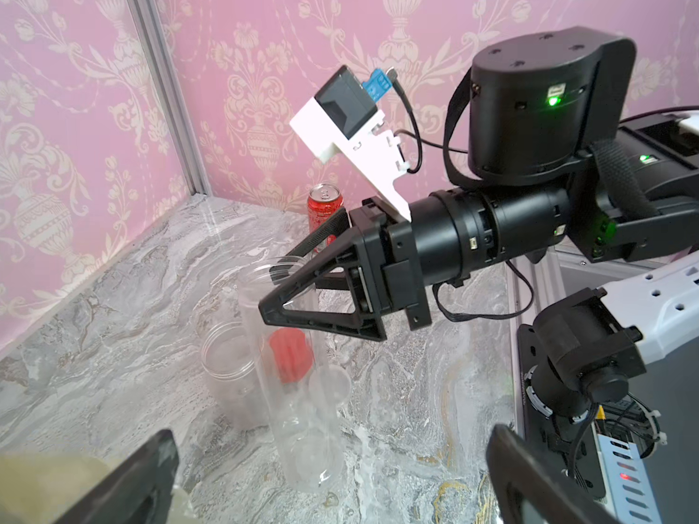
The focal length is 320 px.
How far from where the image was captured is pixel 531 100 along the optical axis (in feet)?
0.535

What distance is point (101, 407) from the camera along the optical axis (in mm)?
396

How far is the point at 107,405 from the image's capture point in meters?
0.399

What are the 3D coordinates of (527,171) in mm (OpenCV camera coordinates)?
(100, -48, 185)

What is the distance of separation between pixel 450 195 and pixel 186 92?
686mm

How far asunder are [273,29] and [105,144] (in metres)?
0.367

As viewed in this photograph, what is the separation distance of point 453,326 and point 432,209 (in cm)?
32.7

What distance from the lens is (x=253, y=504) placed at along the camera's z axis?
13.02 inches

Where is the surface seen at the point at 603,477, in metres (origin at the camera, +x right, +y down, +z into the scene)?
(0.272, 0.217, 0.357)

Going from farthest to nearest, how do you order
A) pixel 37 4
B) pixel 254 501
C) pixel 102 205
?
1. pixel 102 205
2. pixel 37 4
3. pixel 254 501

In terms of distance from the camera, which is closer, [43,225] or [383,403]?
[383,403]

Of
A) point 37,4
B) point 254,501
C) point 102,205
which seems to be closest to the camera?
point 254,501

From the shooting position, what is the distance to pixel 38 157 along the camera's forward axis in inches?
18.47

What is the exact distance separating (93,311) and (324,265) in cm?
52.6

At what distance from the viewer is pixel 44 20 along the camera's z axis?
444 millimetres

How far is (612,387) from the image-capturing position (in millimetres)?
312

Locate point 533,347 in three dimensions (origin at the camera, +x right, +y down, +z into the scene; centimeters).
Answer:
(26.0, 11.4, 46.6)

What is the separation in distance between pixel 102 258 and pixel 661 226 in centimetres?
78.4

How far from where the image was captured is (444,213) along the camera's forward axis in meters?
0.211

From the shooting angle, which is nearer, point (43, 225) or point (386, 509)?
point (386, 509)

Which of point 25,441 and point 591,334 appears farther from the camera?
point 25,441

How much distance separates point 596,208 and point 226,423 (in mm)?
419

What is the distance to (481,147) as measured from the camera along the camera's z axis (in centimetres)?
19.1
